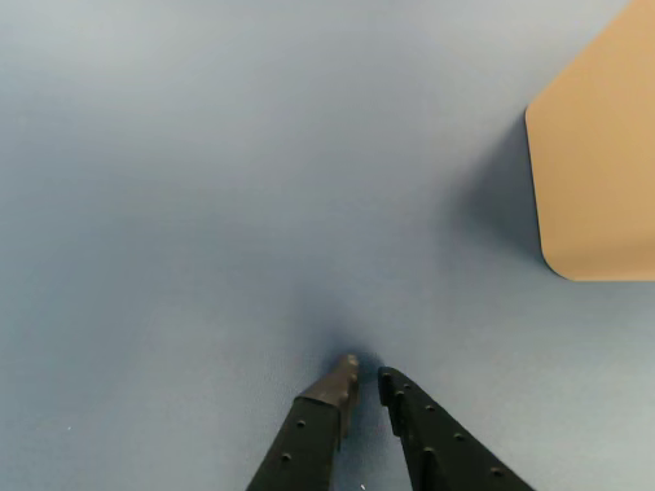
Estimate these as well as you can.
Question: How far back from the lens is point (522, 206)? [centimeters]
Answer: About 12.9cm.

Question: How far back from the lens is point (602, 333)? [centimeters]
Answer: About 12.8cm.

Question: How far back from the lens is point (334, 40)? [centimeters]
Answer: About 12.7cm.

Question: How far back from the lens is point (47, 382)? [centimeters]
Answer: About 12.0cm.

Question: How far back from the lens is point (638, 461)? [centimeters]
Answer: About 12.8cm.

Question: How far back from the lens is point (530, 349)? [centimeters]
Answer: About 12.7cm.

